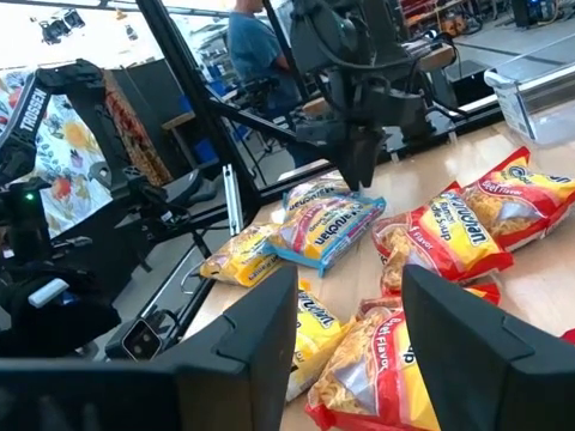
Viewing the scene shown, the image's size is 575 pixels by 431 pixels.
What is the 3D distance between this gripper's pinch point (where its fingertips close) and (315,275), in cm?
37.8

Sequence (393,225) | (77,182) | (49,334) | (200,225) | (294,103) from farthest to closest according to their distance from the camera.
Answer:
(77,182), (294,103), (49,334), (200,225), (393,225)

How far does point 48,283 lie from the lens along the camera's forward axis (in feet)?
4.254

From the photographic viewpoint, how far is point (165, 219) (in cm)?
97.7

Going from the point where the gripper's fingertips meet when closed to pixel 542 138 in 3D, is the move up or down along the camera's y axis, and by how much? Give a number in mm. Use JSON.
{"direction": "up", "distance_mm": 125}

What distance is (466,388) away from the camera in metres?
0.068

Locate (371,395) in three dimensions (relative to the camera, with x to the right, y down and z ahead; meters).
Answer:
(0.055, 0.116, 0.247)

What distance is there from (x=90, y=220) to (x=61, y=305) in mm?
2400

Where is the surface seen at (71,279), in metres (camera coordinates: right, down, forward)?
(-0.718, 0.214, 1.343)

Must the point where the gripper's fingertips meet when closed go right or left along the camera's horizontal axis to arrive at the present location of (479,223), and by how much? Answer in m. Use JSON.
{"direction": "right", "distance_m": 0.160}

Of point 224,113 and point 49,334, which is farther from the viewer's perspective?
point 49,334

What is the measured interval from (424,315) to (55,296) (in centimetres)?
145.0

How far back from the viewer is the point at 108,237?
3.608m

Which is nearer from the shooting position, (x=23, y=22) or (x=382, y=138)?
(x=382, y=138)

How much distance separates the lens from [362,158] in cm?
51.6

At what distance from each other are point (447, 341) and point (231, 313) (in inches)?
1.67

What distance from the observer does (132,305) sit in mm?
3262

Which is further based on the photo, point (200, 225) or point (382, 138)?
point (200, 225)

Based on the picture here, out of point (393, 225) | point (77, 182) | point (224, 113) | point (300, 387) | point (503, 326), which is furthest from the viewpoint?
point (77, 182)

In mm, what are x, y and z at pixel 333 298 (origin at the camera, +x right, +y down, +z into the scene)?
(51, 91, 424)

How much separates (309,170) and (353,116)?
363 mm

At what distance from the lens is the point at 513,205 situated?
0.356m

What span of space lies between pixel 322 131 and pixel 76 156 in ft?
11.850

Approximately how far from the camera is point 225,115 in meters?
0.799

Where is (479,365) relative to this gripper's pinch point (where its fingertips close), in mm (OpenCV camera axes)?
(15, 7, -44)

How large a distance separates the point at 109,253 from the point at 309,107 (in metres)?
2.307

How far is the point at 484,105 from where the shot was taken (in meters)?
0.717
